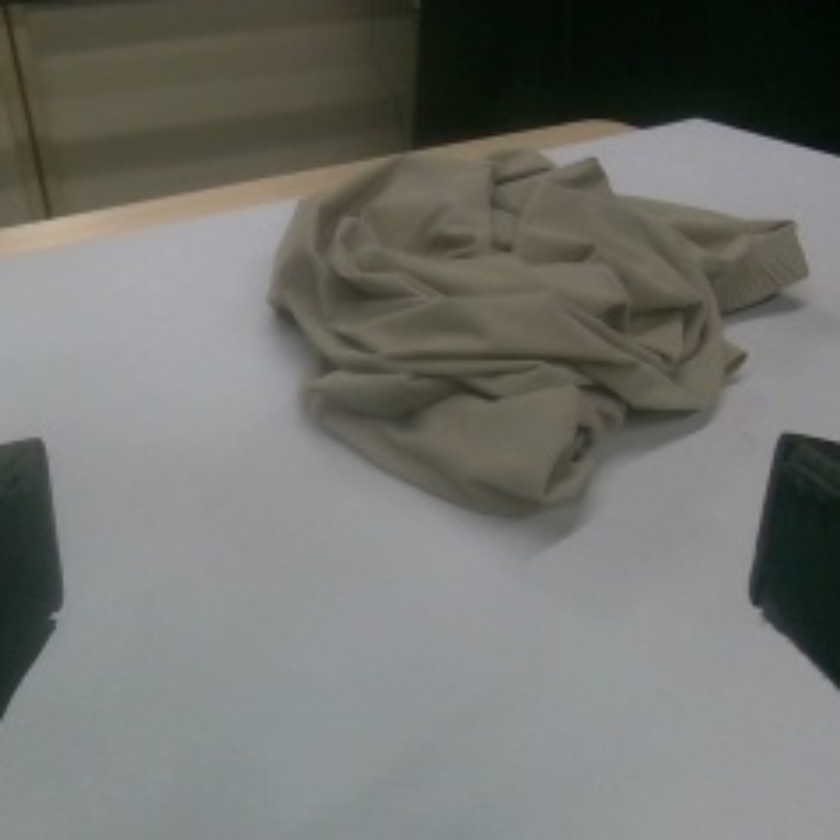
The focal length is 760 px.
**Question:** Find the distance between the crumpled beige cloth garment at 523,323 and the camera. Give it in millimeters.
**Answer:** Depth: 260mm.

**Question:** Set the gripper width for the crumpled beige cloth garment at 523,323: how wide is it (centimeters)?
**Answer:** Maybe 18.9cm.

